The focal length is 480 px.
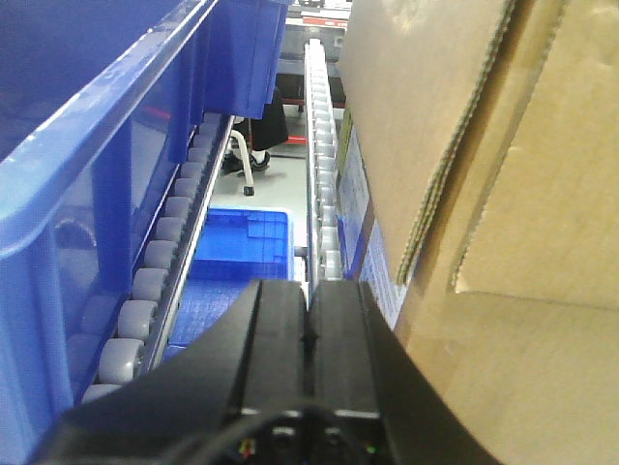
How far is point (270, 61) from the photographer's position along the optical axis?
23.92 inches

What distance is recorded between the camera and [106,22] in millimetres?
489

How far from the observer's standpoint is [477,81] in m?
0.162

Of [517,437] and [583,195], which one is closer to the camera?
[583,195]

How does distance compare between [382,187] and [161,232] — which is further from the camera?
[161,232]

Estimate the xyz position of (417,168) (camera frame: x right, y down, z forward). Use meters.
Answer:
(0.049, -0.018, 0.195)

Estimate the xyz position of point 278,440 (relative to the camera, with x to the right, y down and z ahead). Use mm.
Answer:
(-3, 33, 70)

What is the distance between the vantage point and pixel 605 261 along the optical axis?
175 mm

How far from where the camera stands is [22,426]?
19.7cm

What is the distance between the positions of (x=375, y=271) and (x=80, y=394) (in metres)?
0.189

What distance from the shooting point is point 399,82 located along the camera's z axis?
250mm

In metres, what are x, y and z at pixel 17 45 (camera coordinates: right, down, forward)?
(-0.283, -0.170, 0.494)

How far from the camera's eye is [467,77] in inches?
6.65

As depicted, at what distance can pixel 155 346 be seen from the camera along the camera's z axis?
34.9cm

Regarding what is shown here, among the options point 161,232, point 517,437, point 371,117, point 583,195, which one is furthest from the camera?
point 161,232

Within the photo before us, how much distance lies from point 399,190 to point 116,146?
0.156m

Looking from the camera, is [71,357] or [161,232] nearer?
[71,357]

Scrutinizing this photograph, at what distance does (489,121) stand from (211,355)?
0.410 ft

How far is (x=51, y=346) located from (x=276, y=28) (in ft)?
1.567

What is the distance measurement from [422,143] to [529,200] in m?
0.048

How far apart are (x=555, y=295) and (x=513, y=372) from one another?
50 millimetres

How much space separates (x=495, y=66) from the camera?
0.520 ft

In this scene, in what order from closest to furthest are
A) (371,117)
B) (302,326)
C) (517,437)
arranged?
1. (302,326)
2. (517,437)
3. (371,117)
